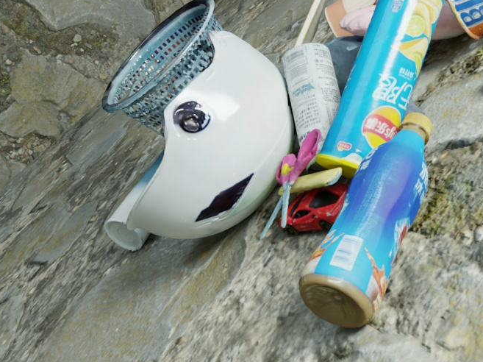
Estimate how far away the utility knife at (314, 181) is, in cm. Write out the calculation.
Opposite edges: (278, 189), (342, 174)
Real size across the line of sight: about 6.7 cm
Apparent size = sqrt((342 - 278)^2 + (189 - 174)^2) = 66 px
Focal length: about 670 px
Distance from the camera = focal length * real size / apparent size = 670 * 6.7 / 66 = 68.0 cm
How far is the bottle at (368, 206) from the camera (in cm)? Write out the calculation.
Opposite edges: (426, 116), (325, 320)
Real size across the line of sight: about 19.7 cm
Apparent size = sqrt((426 - 325)^2 + (320 - 116)^2) = 228 px
Distance from the camera = focal length * real size / apparent size = 670 * 19.7 / 228 = 57.9 cm
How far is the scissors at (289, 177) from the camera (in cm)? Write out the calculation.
Opposite edges: (309, 132), (264, 237)
Real size across the line of sight: about 11.7 cm
Apparent size = sqrt((309 - 264)^2 + (237 - 132)^2) = 114 px
Distance from the camera = focal length * real size / apparent size = 670 * 11.7 / 114 = 68.8 cm
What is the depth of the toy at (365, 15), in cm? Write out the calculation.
Opposite edges: (339, 23), (458, 21)
Real size across the line of sight: about 14.8 cm
Apparent size = sqrt((458 - 339)^2 + (23 - 21)^2) = 119 px
Distance from the camera = focal length * real size / apparent size = 670 * 14.8 / 119 = 83.3 cm
